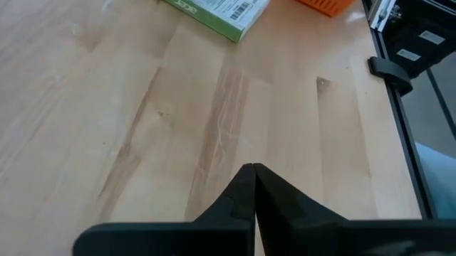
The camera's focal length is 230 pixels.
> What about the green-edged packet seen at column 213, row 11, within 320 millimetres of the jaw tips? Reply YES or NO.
YES
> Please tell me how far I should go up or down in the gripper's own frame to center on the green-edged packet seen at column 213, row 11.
86 millimetres up
